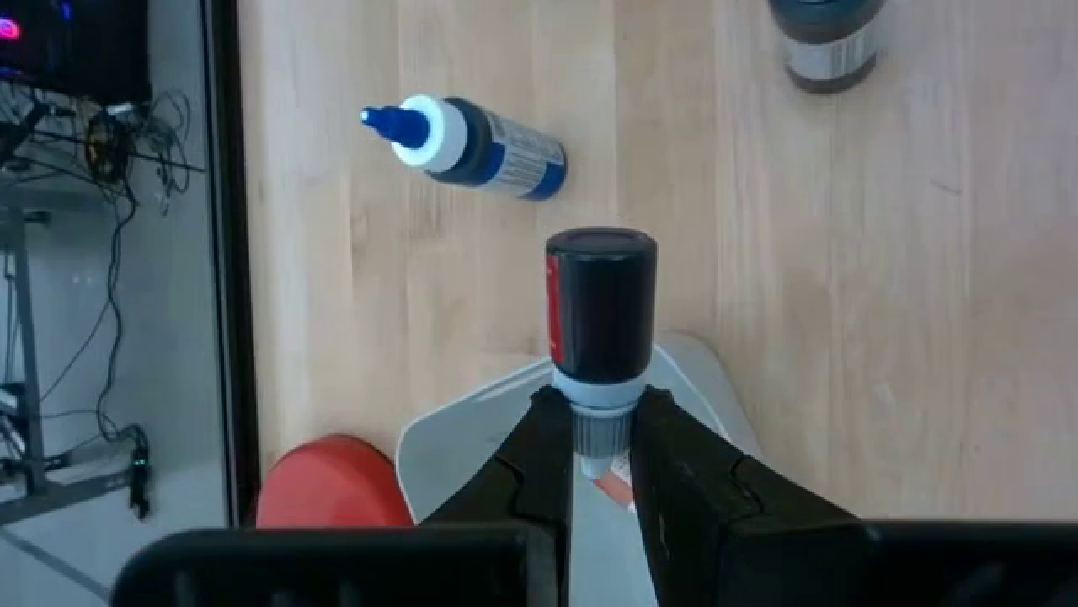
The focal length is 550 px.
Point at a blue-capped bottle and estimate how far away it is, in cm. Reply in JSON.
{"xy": [477, 150], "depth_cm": 21.7}
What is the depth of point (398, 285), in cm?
33.5
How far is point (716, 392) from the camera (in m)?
0.21
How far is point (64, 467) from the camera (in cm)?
201.2
